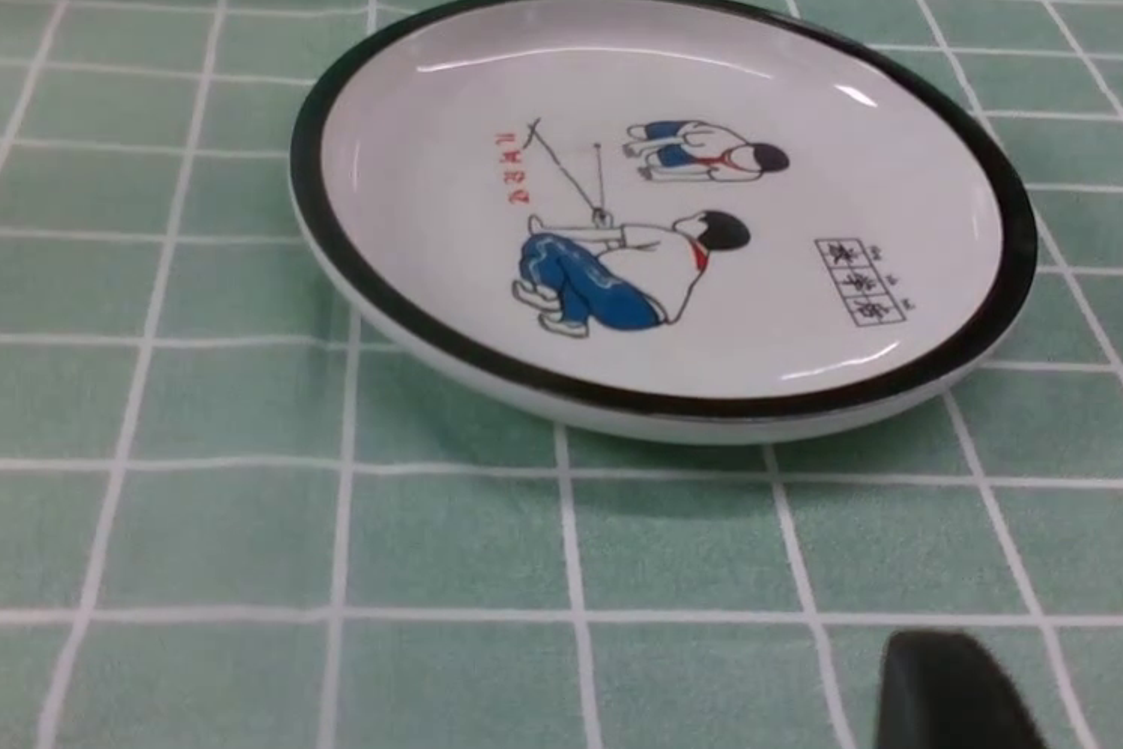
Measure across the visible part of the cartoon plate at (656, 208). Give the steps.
True span ≈ 18.7 cm
Edge pixels: (291, 147), (1030, 284)
Span in the image = √((1030 − 291)² + (284 − 147)²) = 752 px
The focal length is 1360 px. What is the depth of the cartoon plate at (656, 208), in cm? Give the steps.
Depth = focal length × true span ÷ span in the image = 1360 × 18.7 ÷ 752 = 33.8 cm
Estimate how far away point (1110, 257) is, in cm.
38.8
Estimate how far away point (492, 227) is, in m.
0.357
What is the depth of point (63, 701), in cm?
24.8
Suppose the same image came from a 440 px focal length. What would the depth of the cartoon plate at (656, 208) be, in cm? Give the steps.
Depth = focal length × true span ÷ span in the image = 440 × 18.7 ÷ 752 = 10.9 cm
